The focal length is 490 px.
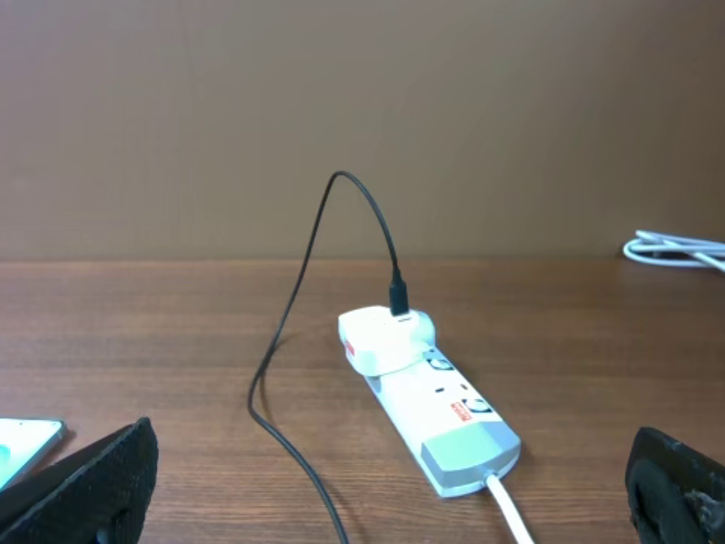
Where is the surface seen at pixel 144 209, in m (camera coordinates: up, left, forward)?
(0.080, 0.278, 0.643)

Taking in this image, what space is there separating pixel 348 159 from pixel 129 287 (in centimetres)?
30.1

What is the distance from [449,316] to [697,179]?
0.38 metres

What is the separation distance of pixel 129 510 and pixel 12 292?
62.1cm

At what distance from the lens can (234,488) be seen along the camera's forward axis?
0.32m

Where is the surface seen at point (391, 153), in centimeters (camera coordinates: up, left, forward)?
(14.5, -3.7, 59.7)

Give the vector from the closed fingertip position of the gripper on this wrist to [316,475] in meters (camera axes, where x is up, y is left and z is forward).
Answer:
(-0.099, 0.035, 0.230)

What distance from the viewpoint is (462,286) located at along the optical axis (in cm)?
57.0

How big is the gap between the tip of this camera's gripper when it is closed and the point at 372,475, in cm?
25.1

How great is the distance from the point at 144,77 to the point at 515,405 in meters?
0.53

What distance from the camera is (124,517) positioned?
8.7cm

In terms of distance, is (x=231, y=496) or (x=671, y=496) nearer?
(x=671, y=496)

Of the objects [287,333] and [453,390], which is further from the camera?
[287,333]

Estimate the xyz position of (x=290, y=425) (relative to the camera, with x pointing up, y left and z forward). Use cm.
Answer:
(-11.5, 5.3, 37.1)

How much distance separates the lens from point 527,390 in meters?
0.40

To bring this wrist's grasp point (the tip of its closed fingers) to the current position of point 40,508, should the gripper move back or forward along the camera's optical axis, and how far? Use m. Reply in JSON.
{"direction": "back", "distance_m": 0.028}

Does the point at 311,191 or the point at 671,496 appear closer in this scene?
the point at 671,496

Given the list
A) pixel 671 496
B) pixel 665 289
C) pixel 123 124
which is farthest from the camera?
pixel 123 124

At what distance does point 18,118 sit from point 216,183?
236 millimetres

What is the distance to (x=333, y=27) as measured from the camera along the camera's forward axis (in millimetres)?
540

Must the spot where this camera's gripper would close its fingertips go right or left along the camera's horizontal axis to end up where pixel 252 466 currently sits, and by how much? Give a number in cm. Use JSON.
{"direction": "left", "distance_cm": 7.9}

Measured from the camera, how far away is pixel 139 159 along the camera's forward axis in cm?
61.5

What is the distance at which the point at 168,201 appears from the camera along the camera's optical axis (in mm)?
637

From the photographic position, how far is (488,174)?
1.976 feet

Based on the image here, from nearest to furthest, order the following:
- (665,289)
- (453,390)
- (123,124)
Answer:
(453,390) < (665,289) < (123,124)

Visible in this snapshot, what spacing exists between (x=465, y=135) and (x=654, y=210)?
0.27 m

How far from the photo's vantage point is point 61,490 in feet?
0.23
